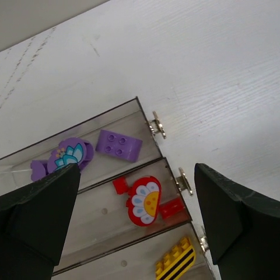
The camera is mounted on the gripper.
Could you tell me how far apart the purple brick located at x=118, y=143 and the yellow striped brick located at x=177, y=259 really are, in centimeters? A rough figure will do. Close to 17 centimeters.
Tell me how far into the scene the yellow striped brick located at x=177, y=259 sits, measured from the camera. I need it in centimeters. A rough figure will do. It's roughly 28 centimeters from the lens.
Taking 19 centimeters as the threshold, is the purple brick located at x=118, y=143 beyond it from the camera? yes
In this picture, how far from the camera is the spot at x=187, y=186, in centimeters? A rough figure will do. Approximately 28 centimeters.
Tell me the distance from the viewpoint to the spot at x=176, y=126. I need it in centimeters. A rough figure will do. It's 33 centimeters away.
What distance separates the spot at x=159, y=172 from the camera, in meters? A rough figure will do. Around 0.33 meters.
